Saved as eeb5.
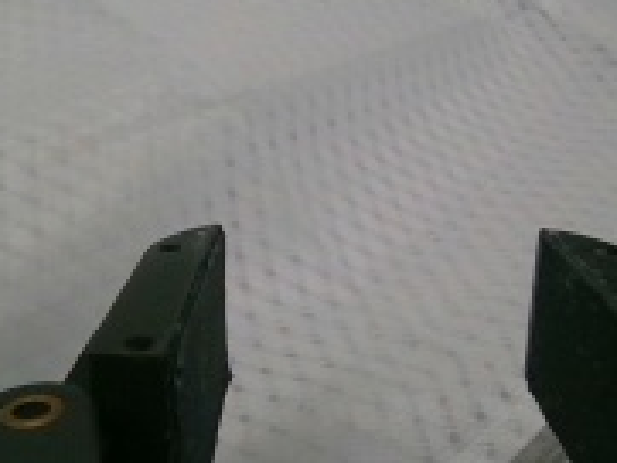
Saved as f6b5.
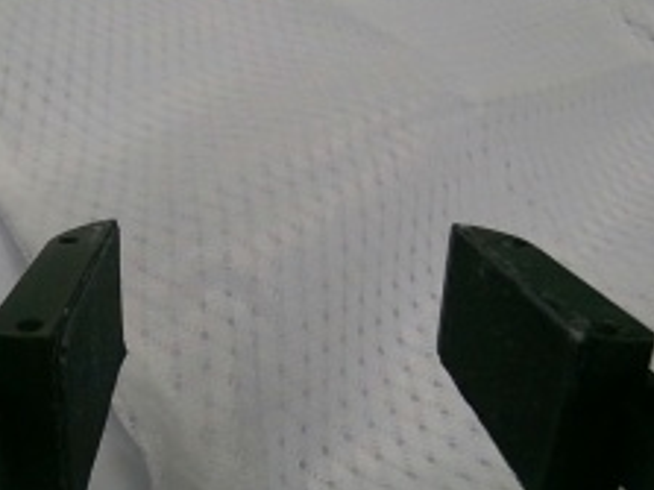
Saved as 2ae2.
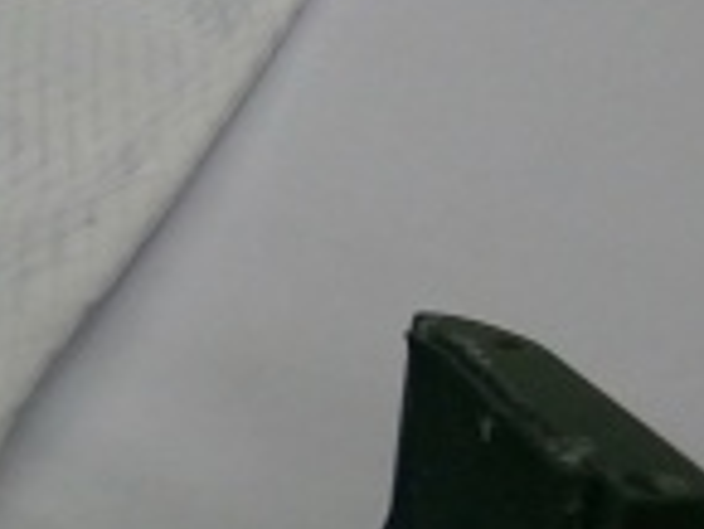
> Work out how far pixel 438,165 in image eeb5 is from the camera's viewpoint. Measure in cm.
21.7 centimeters
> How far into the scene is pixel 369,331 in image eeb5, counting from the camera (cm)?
17.7 centimeters
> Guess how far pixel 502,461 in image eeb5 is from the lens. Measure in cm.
15.3 centimeters
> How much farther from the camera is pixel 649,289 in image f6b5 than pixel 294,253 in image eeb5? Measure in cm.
2.9 centimeters
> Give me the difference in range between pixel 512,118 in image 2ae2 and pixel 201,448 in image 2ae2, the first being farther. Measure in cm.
6.5 centimeters
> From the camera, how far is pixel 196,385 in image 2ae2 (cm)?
18.4 centimeters
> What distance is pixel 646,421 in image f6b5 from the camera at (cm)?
7.7 centimeters
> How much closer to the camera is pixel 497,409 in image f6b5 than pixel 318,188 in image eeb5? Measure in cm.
10.9 centimeters
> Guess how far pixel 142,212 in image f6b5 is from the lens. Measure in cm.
18.7 centimeters
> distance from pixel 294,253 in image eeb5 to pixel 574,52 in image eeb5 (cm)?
13.7 centimeters
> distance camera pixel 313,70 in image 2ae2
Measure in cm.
25.2 centimeters
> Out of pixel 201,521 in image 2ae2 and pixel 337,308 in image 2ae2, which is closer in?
pixel 201,521 in image 2ae2
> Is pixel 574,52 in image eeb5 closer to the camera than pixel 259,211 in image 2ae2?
no
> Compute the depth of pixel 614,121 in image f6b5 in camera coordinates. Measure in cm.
26.8 centimeters
